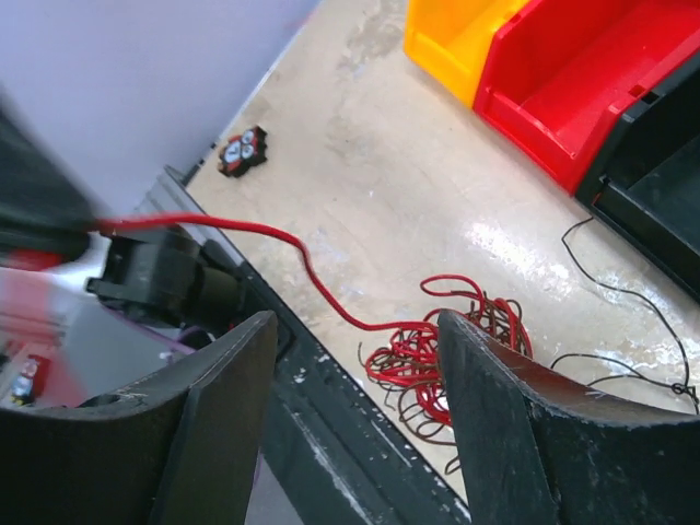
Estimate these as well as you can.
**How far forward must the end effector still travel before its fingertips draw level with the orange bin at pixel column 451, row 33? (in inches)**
15 in

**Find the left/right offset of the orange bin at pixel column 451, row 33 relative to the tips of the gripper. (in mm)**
Right 93 mm

